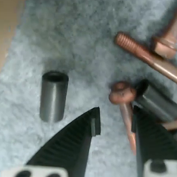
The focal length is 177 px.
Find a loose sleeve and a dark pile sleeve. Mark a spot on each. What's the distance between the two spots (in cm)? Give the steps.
Loose sleeve: at (54, 95), depth ≈ 12.2 cm
Dark pile sleeve: at (156, 102), depth ≈ 12.7 cm
Gap across the image ≈ 7.2 cm
Depth gap = 12.7 − 12.2 = 0.5 cm
Distance = √(gap across the image² + depth gap²) = √(7.2² + 0.5²) = 7.2 cm
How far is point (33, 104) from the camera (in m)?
0.143
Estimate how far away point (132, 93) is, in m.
0.124
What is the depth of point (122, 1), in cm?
11.2
